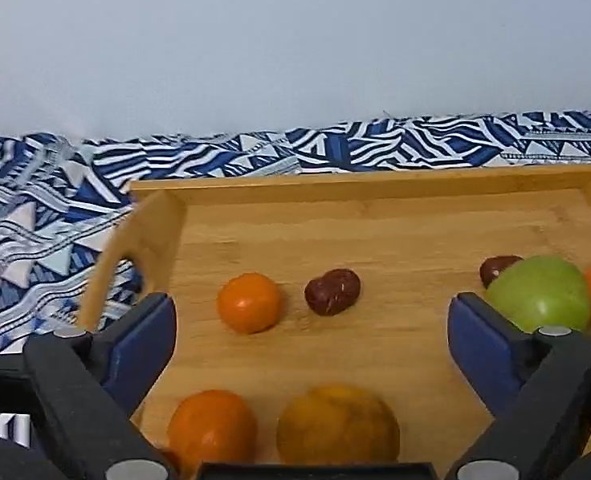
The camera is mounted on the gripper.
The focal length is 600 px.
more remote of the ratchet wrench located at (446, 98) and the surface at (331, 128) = Not in the image.
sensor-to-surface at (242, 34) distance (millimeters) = 531
